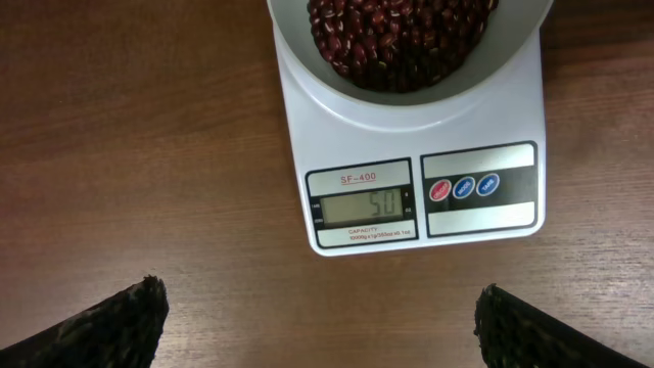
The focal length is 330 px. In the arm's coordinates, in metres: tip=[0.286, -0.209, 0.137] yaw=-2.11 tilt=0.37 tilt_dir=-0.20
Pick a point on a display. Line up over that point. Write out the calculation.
Display: at (371, 205)
Where the gripper would land: (349, 214)
Gap right in the picture ≈ 0.015 m
Gap up in the picture ≈ 0.006 m
Picture right, in the arm's axes = (cos(yaw), sin(yaw)) = (cos(-2.11), sin(-2.11)) = (-0.513, -0.858)
Picture up, in the arm's axes = (-sin(yaw), cos(yaw)) = (0.858, -0.513)
Move = gap right × picture right + gap up × picture up = 0.015 × (-0.513, -0.858) + 0.006 × (0.858, -0.513) = (-0.003, -0.016) m
New position = tip + move = (0.286, -0.209) + (-0.003, -0.016) = (0.283, -0.225) m
Length of the move = √((-0.003)² + (-0.016)²) = 0.016 m
Lined up before moving (within 0.02 m)? 0.016 < 0.02, so yes
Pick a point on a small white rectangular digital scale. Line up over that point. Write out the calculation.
Small white rectangular digital scale: at (423, 184)
Where the gripper would land: (349, 214)
Gap right in the picture ≈ 0.047 m
Gap up in the picture ≈ 0.021 m
Picture right, in the arm's axes = (cos(yaw), sin(yaw)) = (cos(-2.11), sin(-2.11)) = (-0.513, -0.858)
Picture up, in the arm's axes = (-sin(yaw), cos(yaw)) = (0.858, -0.513)
Move = gap right × picture right + gap up × picture up = 0.047 × (-0.513, -0.858) + 0.021 × (0.858, -0.513) = (-0.006, -0.051) m
New position = tip + move = (0.286, -0.209) + (-0.006, -0.051) = (0.280, -0.260) m
Length of the move = √((-0.006)² + (-0.051)²) = 0.051 m
Lined up before moving (within 0.02 m)? 0.051 ≥ 0.02, so no
